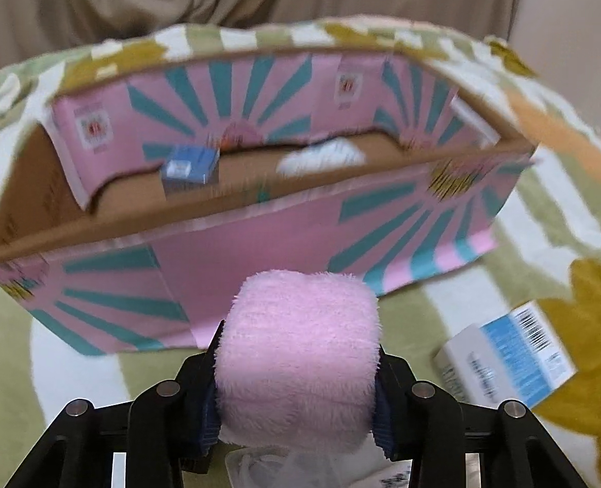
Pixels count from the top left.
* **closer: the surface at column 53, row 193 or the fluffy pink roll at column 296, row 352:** The fluffy pink roll at column 296, row 352.
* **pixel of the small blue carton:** column 188, row 169
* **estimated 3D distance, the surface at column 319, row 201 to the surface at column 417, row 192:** 5.2 centimeters.
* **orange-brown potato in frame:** No.
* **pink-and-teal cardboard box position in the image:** column 245, row 238
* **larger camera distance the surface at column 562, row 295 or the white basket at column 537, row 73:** Not in view.
